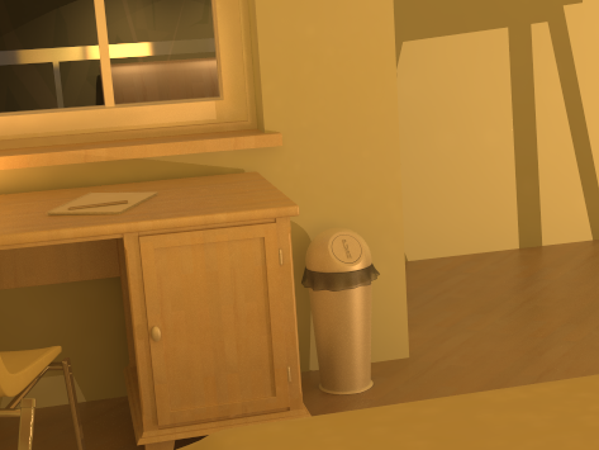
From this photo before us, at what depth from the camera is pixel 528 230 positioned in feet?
18.0

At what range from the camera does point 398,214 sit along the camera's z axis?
387 centimetres

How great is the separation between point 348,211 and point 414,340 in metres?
0.64

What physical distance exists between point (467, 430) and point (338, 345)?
1.44 meters

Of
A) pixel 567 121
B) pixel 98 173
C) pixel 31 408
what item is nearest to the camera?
pixel 31 408

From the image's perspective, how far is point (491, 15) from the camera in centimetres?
526

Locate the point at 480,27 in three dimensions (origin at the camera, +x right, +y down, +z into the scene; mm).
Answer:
(851, -926, 5262)

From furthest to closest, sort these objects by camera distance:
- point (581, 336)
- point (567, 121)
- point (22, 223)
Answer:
point (567, 121), point (581, 336), point (22, 223)

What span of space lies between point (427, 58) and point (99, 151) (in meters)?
2.13

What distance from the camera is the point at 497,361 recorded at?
3.86 metres

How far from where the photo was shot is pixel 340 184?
3806mm

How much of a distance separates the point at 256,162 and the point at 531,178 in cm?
214

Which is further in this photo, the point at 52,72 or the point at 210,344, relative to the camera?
the point at 52,72

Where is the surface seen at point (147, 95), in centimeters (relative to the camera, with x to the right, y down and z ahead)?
(-50, -43, 378)

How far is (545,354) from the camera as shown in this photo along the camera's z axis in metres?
3.90

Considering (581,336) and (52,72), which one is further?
(581,336)

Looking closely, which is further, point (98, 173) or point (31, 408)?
point (98, 173)

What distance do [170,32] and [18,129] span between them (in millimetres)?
584

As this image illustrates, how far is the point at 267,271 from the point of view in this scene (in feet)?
10.1

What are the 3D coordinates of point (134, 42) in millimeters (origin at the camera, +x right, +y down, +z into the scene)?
(-536, -595, 3737)

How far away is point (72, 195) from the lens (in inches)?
136

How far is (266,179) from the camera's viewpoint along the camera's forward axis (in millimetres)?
3751

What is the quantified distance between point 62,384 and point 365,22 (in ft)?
5.10
